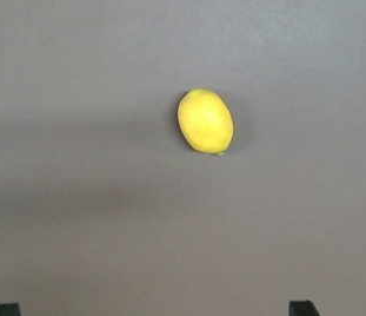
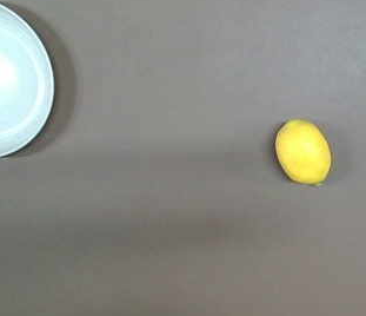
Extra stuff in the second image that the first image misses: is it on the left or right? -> left
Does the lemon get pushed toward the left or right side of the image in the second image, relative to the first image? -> right
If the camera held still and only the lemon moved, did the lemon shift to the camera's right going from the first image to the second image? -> yes
